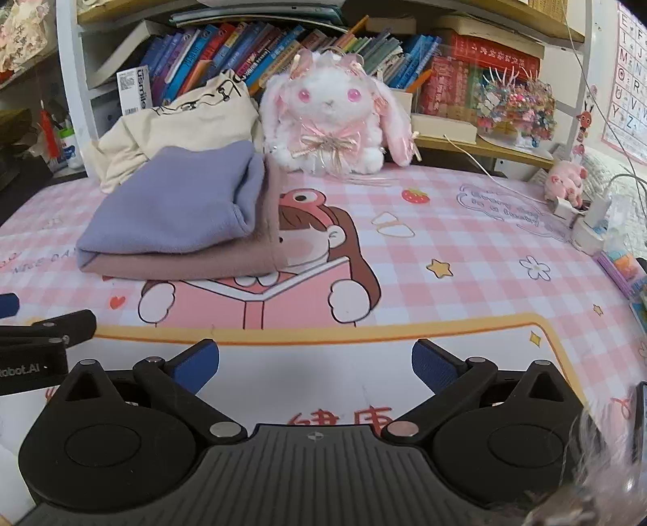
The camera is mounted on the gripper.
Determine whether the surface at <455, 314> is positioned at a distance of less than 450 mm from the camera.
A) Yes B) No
A

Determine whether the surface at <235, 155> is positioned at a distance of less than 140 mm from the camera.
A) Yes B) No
B

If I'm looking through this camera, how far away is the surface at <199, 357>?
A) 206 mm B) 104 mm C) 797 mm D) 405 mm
B

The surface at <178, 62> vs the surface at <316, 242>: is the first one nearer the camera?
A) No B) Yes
A

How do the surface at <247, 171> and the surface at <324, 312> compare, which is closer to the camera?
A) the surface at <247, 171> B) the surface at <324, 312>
B

